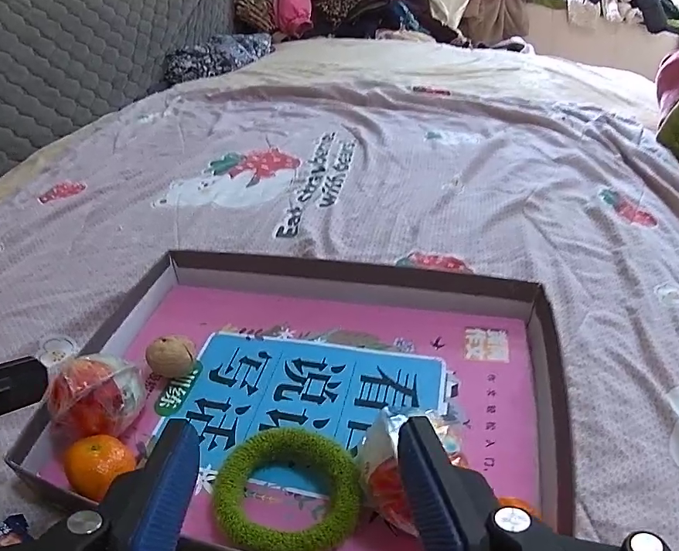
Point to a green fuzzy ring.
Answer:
(288, 491)

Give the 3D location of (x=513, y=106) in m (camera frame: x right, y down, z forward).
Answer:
(0.300, -0.292, 0.741)

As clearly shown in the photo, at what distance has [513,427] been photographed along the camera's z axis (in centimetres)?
25.9

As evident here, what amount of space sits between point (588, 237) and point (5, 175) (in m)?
0.892

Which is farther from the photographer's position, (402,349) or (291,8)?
(291,8)

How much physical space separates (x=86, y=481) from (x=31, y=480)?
4.0 cm

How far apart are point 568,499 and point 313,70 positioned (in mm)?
1125

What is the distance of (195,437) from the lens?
0.361 feet

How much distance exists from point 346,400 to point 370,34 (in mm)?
1756

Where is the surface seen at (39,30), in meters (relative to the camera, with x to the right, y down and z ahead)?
(-0.625, -0.542, 0.767)

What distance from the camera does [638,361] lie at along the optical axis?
0.295 meters

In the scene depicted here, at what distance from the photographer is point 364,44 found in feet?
4.706

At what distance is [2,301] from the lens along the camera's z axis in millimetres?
373

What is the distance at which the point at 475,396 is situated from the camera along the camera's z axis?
282mm

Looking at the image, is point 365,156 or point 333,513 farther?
point 365,156

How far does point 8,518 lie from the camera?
0.192m

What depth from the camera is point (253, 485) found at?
0.235 m

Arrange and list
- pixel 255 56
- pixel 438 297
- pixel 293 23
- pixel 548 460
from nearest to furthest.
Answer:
pixel 548 460 < pixel 438 297 < pixel 255 56 < pixel 293 23
